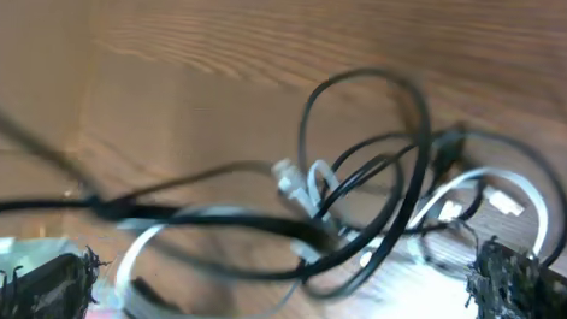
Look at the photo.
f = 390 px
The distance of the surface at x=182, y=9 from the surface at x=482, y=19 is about 459 millimeters.
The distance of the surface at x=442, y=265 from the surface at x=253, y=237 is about 240 millimeters.
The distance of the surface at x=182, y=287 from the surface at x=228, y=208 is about 169 millimeters.
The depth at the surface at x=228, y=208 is 549 millimeters.
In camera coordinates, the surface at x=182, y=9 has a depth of 625 millimeters.
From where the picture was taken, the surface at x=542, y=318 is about 74 millimeters away.
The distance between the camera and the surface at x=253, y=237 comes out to 518 millimeters.
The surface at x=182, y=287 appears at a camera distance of 616 millimeters.
